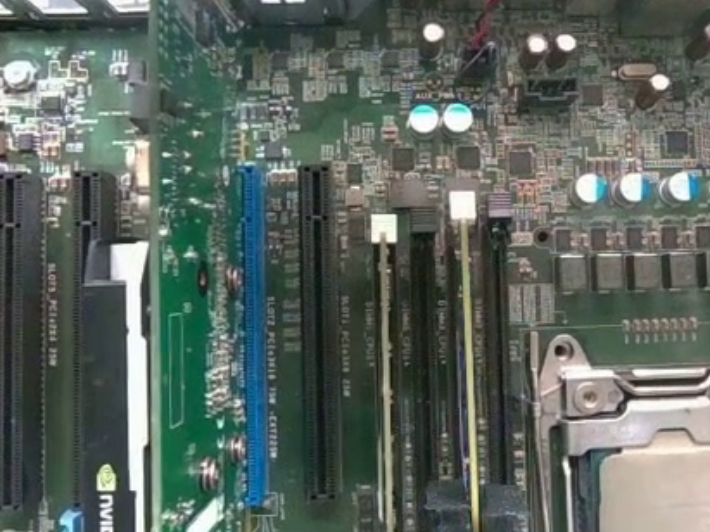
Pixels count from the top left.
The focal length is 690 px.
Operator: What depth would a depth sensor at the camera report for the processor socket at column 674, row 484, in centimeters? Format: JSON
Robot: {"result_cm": 17.8}
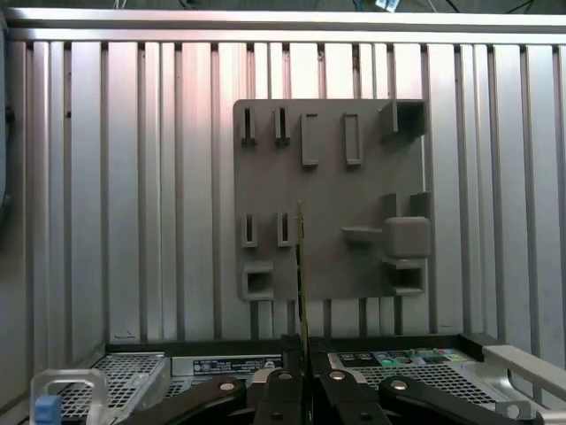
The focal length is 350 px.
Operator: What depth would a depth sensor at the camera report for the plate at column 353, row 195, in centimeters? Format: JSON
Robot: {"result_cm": 38.0}
